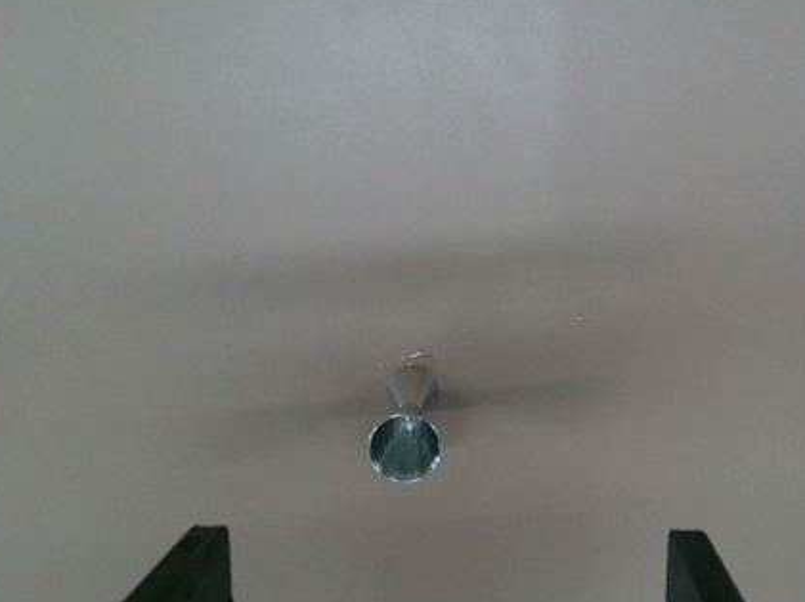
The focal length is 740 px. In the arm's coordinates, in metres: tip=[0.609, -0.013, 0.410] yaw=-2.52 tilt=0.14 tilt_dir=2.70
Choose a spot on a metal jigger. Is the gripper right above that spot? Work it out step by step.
Metal jigger: at (404, 434)
Going straight down, the gripper lands at: (449, 230)
Offset right in the picture ~ -0.033 m
Offset up in the picture ~ -0.119 m
Picture right, in the arm's axes = (cos(yaw), sin(yaw)) = (cos(-2.52), sin(-2.52)) = (-0.813, -0.582)
Picture up, in the arm's axes = (-sin(yaw), cos(yaw)) = (0.582, -0.813)
Move = offset right * picture right + offset up * picture up = -0.033 * (-0.813, -0.582) + (-0.119) * (0.582, -0.813) = (-0.042, 0.116) m
New position = tip + move = (0.609, -0.013) + (-0.042, 0.116) = (0.567, 0.103) m
Distance to move = sqrt((-0.042)**2 + 0.116**2) = 0.123 m
Lined up (within 0.02 m)? 0.123 >= 0.02, so no
